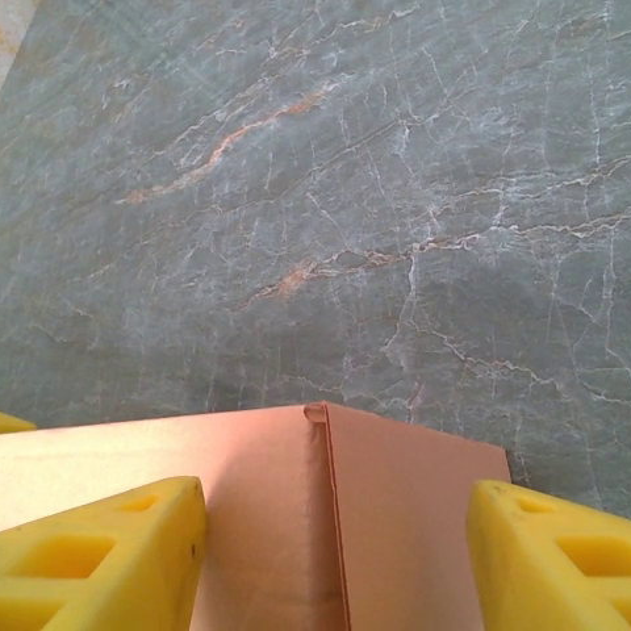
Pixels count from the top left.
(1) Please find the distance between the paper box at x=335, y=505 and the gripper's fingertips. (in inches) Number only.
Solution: 0.4
